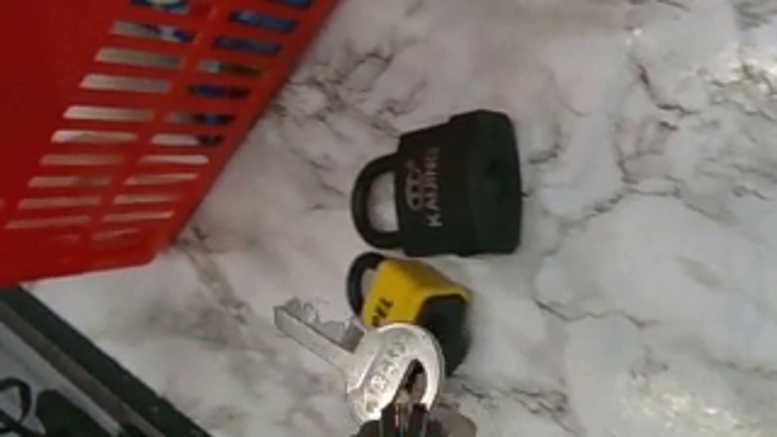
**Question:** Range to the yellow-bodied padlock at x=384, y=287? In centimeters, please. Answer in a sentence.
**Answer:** From where the picture was taken, the yellow-bodied padlock at x=384, y=287 is about 40.0 centimeters away.

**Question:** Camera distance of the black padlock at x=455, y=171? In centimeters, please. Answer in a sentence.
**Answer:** The black padlock at x=455, y=171 sits 37.1 centimeters from the camera.

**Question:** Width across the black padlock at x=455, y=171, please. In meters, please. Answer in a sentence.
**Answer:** Side to side, the width of the black padlock at x=455, y=171 is about 0.050 meters.

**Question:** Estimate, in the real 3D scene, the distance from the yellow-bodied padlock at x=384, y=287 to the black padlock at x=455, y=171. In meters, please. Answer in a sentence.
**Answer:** Taking depth into account, the yellow-bodied padlock at x=384, y=287 and the black padlock at x=455, y=171 are 0.061 meters apart.

